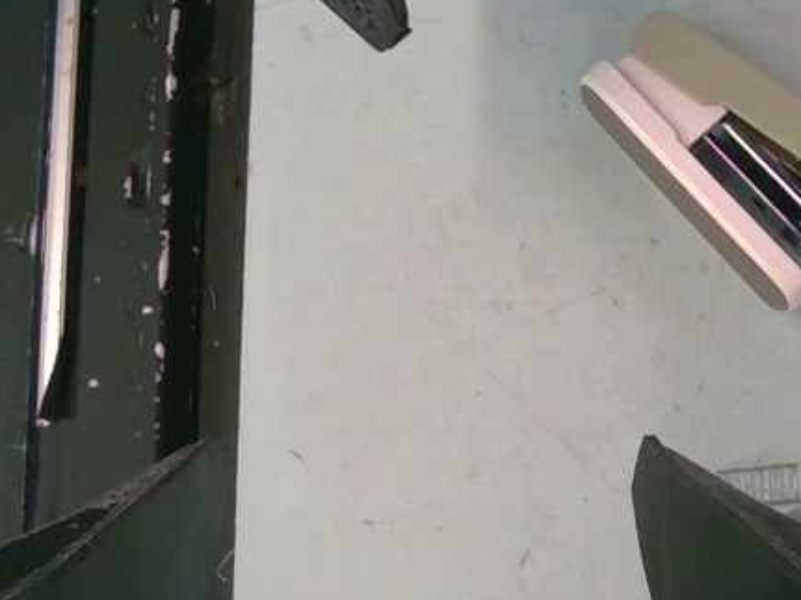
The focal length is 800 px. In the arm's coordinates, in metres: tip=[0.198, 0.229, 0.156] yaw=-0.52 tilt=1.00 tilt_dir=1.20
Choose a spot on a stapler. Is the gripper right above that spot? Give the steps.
Stapler: at (759, 166)
Where the gripper would land: (519, 450)
Gap right in the image ≈ 0.082 m
Gap up in the image ≈ 0.091 m
Image right, in the arm's axes = (cos(yaw), sin(yaw)) = (cos(-0.52), sin(-0.52)) = (0.868, -0.497)
Image up, in the arm's axes = (-sin(yaw), cos(yaw)) = (0.497, 0.868)
Move = gap right · image right + gap up · image up = 0.082 · (0.868, -0.497) + 0.091 · (0.497, 0.868) = (0.116, 0.038) m
Goal = tip + move = (0.198, 0.229) + (0.116, 0.038) = (0.314, 0.267) m
Length of the move = √(0.116² + 0.038²) = 0.122 m
Lined up (within 0.02 m)? 0.122 ≥ 0.02, so no
